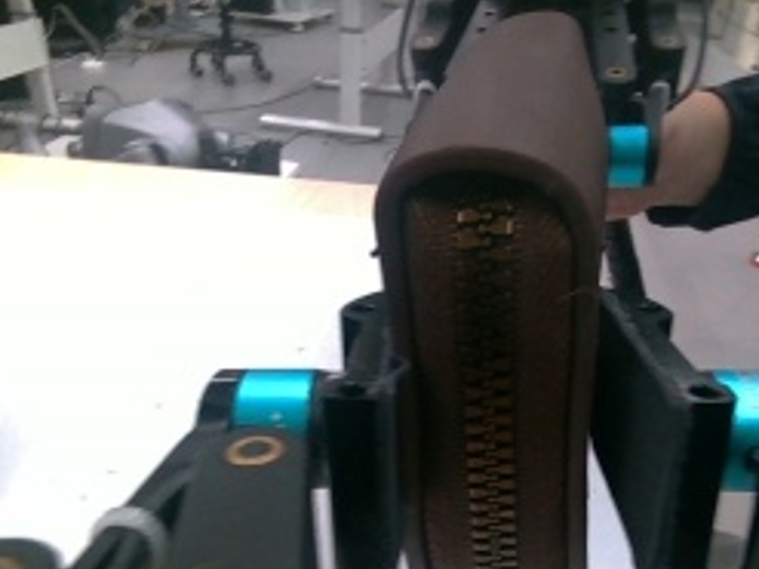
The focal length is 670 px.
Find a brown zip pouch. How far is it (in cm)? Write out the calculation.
Location: (490, 192)
Endpoints: (389, 299), (598, 309)
Apparent size = √((598 − 389)² + (309 − 299)²) = 209 px
Physical size ≈ 2.6 cm
Distance from the camera = focal length × physical size ÷ apparent size = 670 × 2.6 ÷ 209 = 8.3 cm
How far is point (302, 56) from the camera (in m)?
3.66
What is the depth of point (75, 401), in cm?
29.8
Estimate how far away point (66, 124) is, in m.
2.32
